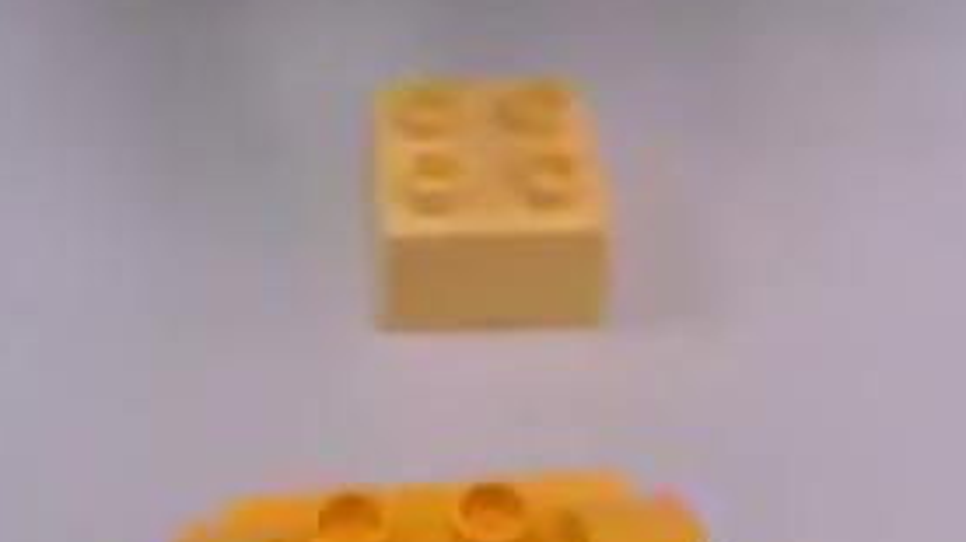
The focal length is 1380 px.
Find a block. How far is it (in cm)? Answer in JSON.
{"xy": [488, 194], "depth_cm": 19.2}
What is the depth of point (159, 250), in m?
0.212
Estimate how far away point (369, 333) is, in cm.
20.1
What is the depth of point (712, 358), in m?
0.198
